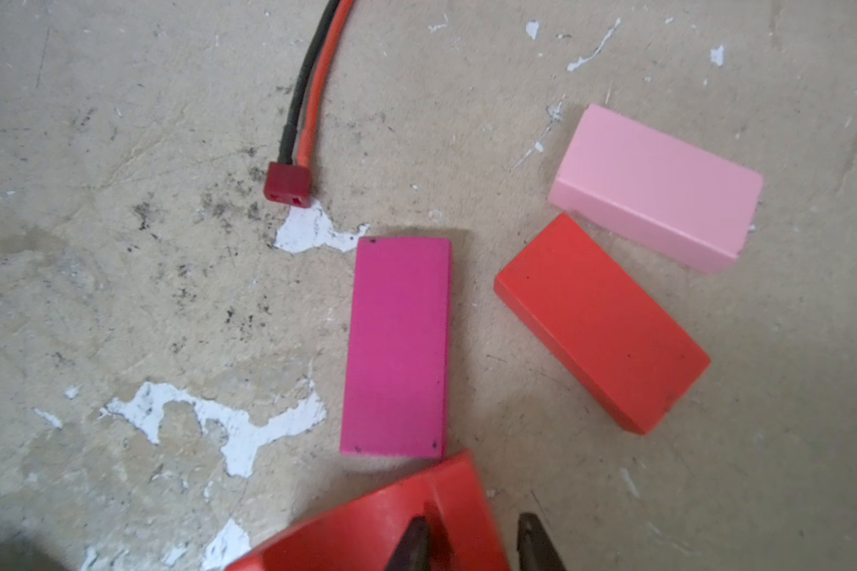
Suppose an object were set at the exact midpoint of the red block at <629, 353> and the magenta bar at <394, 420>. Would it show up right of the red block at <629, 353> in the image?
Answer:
No
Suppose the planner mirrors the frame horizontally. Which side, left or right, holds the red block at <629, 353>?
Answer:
Left
